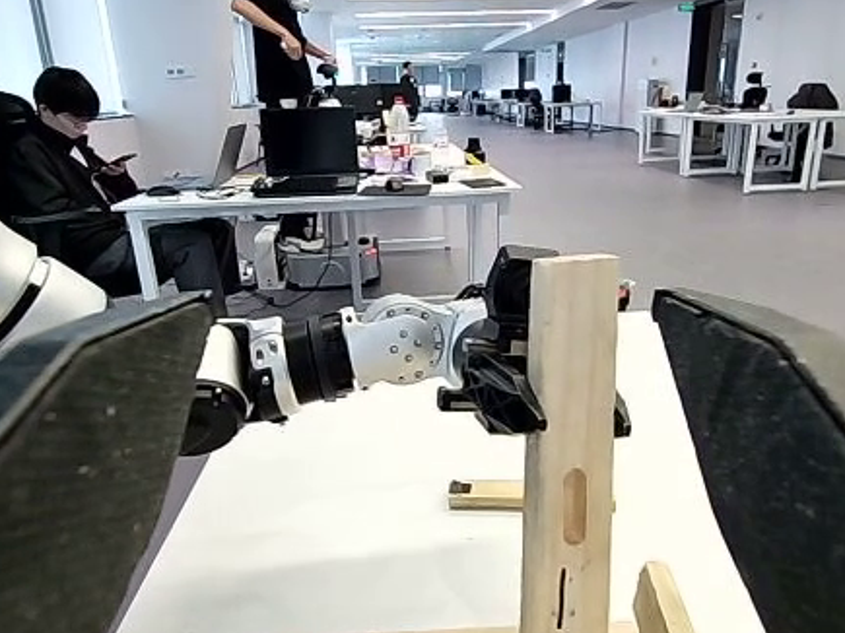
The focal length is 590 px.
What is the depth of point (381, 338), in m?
0.40
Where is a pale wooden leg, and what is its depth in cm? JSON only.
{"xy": [574, 325], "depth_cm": 25.2}
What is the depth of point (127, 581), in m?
0.07
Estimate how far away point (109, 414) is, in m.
0.07
